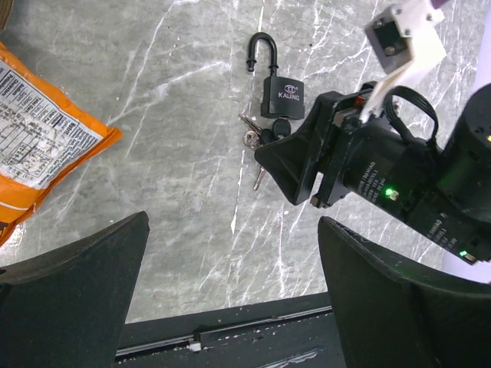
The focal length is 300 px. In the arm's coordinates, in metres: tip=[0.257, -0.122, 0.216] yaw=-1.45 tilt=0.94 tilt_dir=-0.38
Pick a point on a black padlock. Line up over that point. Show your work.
Black padlock: at (284, 92)
Spot straight below the gripper: (134, 186)
Offset right in the picture ~ 0.175 m
Offset up in the picture ~ 0.115 m
Picture right, in the arm's axes = (cos(yaw), sin(yaw)) = (cos(-1.45), sin(-1.45)) = (0.121, -0.993)
Picture up, in the arm's axes = (-sin(yaw), cos(yaw)) = (0.993, 0.121)
Move = offset right * picture right + offset up * picture up = 0.175 * (0.121, -0.993) + 0.115 * (0.993, 0.121) = (0.135, -0.160) m
New position = tip + move = (0.257, -0.122) + (0.135, -0.160) = (0.392, -0.282) m
Length of the move = sqrt(0.135**2 + (-0.160)**2) = 0.209 m
Lined up already (within 0.02 m)? 0.209 >= 0.02, so no
